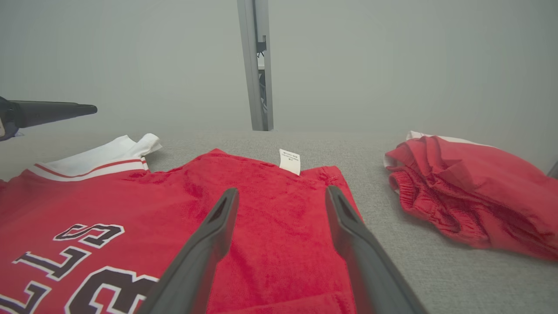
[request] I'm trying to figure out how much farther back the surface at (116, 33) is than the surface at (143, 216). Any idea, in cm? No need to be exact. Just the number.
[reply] 38
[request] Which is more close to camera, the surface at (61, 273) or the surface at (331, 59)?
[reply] surface at (61, 273)
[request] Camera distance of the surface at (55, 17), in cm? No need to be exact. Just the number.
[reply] 56
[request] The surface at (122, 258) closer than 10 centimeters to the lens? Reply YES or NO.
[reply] NO
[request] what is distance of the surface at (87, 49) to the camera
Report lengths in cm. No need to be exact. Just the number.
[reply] 61
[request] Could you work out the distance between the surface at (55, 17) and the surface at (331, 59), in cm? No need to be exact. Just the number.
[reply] 78
